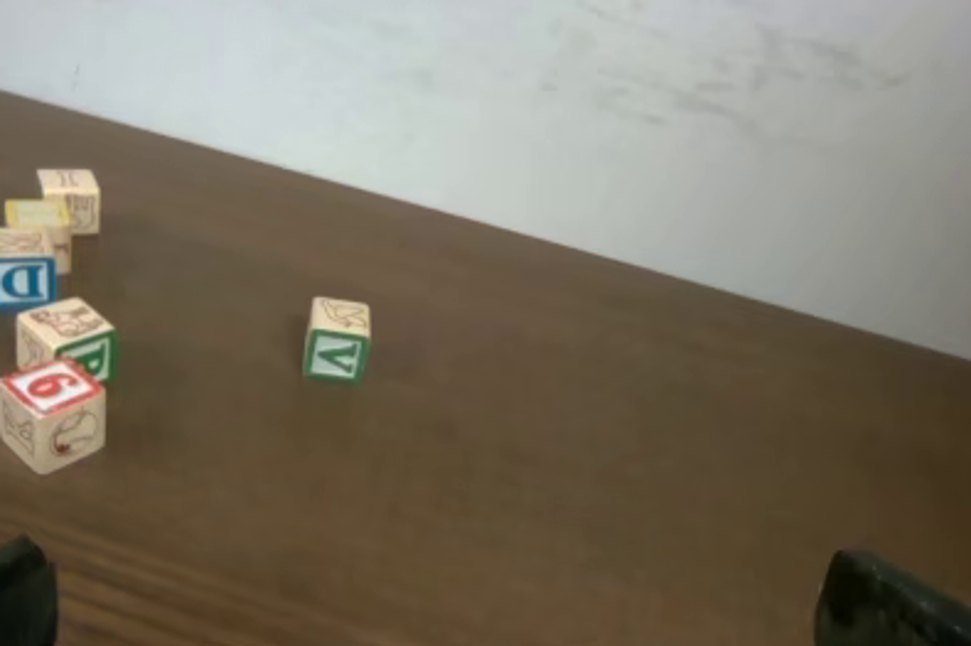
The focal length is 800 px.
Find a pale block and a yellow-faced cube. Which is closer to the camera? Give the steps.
Pale block: pixel (50, 396), depth ~ 30.8 cm
Yellow-faced cube: pixel (28, 212), depth ~ 42.0 cm
Depths: 30.8 < 42.0
Closer: pale block
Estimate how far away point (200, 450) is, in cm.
34.4
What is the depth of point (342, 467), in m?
0.35
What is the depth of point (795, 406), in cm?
49.6
